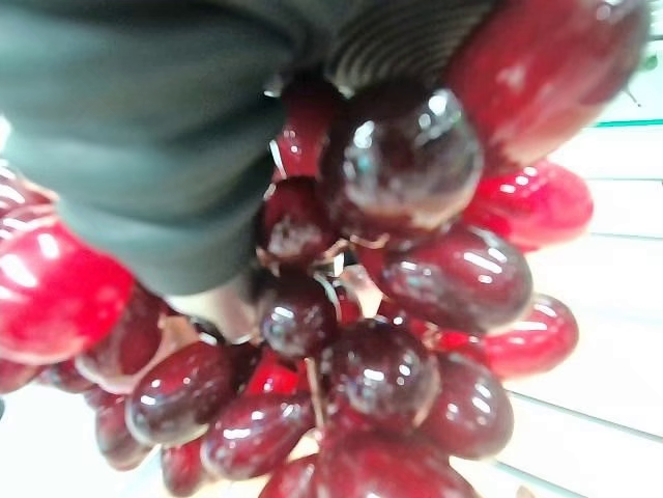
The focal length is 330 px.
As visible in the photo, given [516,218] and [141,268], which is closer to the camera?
[141,268]

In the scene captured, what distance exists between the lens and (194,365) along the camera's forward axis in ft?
0.284

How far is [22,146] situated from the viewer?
1.69 inches

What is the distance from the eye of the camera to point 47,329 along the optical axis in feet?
0.217

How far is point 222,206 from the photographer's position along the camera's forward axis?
5.5cm

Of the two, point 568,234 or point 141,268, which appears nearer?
point 141,268

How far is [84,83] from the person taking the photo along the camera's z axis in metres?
0.035

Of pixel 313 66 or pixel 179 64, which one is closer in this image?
pixel 179 64

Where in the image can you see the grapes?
[395,302]

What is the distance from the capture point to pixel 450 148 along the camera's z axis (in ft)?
0.174

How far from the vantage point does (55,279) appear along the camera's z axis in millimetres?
66

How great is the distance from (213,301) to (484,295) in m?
0.057

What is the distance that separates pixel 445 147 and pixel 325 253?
3.6 centimetres

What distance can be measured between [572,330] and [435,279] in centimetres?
5.5

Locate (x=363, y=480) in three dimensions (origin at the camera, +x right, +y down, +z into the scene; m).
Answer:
(0.009, 0.043, 0.066)

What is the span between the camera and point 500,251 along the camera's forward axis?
0.220 ft

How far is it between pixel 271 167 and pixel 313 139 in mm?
26

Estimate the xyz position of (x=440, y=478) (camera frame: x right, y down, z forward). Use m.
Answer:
(0.025, 0.042, 0.065)
